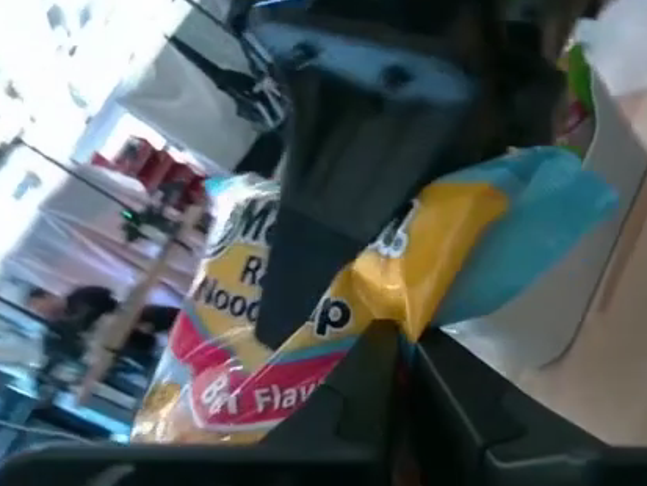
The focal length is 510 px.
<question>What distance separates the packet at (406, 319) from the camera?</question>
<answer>9.5 centimeters, roughly.</answer>
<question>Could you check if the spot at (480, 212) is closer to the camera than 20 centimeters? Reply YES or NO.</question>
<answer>YES</answer>
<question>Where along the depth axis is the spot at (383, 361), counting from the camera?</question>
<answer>Roughly 8.2 centimeters.</answer>
